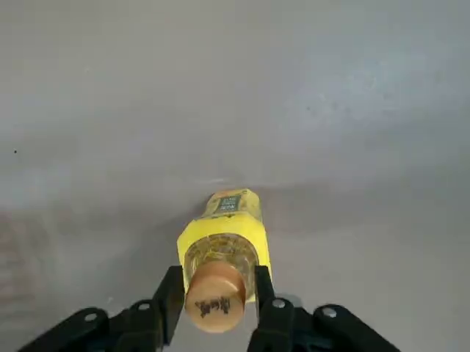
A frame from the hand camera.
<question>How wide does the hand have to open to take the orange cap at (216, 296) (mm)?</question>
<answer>approximately 28 mm</answer>
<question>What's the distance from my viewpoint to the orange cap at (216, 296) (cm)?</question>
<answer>approximately 14 cm</answer>
